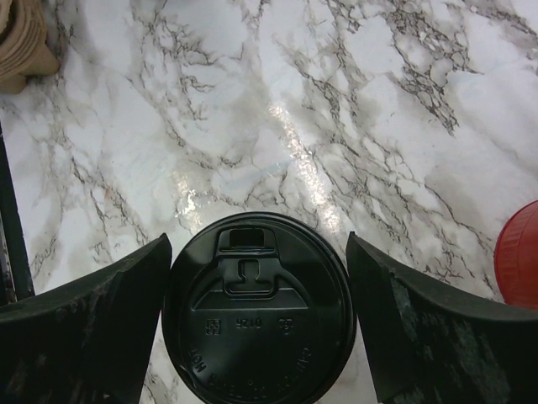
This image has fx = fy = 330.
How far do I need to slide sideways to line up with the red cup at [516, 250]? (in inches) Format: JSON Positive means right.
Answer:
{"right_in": 6.4}
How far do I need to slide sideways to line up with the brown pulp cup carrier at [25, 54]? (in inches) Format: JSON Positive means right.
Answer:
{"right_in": -8.1}
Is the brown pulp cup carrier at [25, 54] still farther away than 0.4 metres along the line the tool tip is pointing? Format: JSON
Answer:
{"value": false}
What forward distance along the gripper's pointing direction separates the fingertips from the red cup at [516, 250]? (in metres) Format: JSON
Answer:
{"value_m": 0.029}
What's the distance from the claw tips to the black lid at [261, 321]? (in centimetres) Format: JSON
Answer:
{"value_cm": 3.2}
